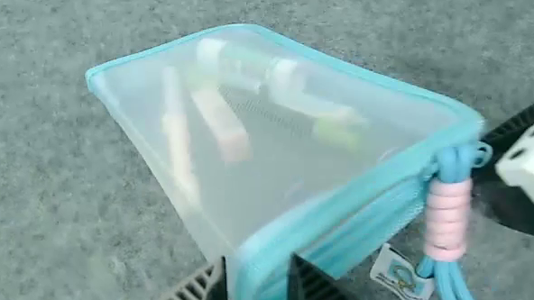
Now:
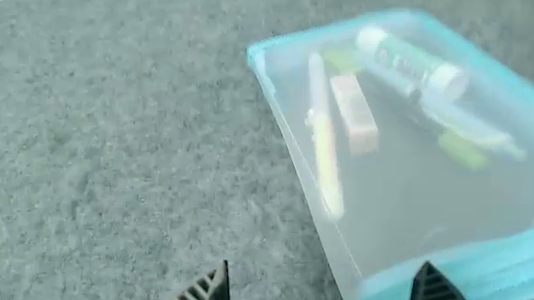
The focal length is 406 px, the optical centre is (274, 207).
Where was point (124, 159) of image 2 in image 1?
out of view
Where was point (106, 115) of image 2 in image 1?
out of view
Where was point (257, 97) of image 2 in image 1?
[122, 136]
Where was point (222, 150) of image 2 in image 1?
[81, 197]
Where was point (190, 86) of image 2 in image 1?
[45, 123]
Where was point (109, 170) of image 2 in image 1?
out of view
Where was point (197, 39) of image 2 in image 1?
[53, 69]
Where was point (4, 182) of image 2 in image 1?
out of view
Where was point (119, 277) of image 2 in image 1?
out of view
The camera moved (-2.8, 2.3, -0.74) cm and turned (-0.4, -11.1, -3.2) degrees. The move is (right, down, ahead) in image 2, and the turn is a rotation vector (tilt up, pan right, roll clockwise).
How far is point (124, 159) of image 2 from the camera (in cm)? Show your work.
Same point in image 1: out of view, so can't triangulate
Depth ≈ 25.6 cm
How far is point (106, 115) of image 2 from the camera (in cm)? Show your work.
Same point in image 1: out of view, so can't triangulate
Depth ≈ 27.3 cm
